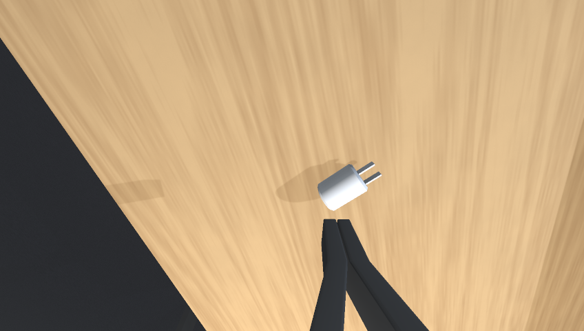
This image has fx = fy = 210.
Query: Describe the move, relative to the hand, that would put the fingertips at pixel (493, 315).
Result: I'd say 27 cm to the right, 24 cm down and 10 cm forward.
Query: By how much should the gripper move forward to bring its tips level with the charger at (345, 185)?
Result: I'd say 7 cm.
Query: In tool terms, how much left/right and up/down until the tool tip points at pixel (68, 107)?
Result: The move is 23 cm to the left and 5 cm up.
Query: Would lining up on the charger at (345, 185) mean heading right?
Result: Yes
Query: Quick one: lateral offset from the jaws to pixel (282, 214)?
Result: Roughly 4 cm to the left for pixel (282, 214).
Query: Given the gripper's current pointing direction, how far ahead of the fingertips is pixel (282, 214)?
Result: It's 10 cm.
